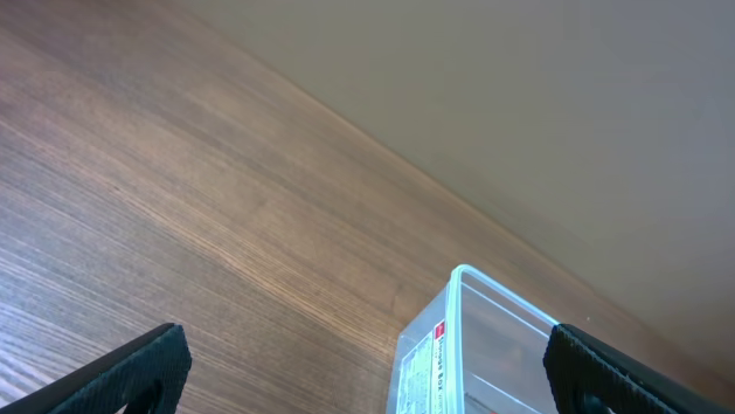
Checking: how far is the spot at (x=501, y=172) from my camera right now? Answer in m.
Around 0.627 m
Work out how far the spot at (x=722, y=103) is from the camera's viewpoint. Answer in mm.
Around 505 mm
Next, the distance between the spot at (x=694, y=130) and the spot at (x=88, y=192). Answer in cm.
Around 72.5 cm
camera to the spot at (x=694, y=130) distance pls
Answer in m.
Around 0.530 m
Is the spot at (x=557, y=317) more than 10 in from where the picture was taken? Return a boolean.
True
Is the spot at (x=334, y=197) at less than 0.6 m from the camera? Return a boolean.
True
